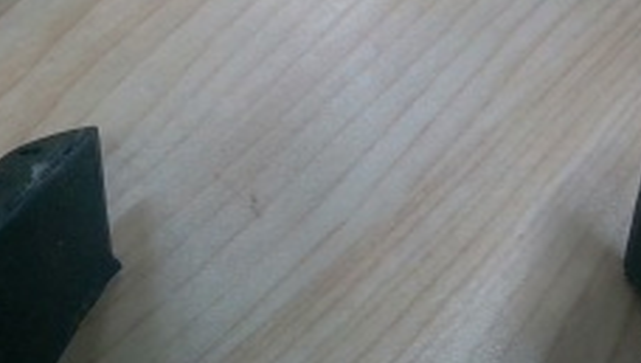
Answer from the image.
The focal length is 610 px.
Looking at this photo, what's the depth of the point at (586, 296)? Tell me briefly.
The camera is separated from the point at (586, 296) by 0.100 m.
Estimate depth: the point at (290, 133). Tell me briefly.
The point at (290, 133) has a depth from the camera of 0.109 m.
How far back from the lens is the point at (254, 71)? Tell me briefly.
The camera sees the point at (254, 71) at a depth of 0.114 m.
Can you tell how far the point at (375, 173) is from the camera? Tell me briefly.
The range from the camera to the point at (375, 173) is 0.107 m.
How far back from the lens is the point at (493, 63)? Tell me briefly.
The camera is separated from the point at (493, 63) by 0.116 m.
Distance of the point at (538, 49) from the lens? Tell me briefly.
Along the camera's viewing axis, the point at (538, 49) is 0.117 m out.
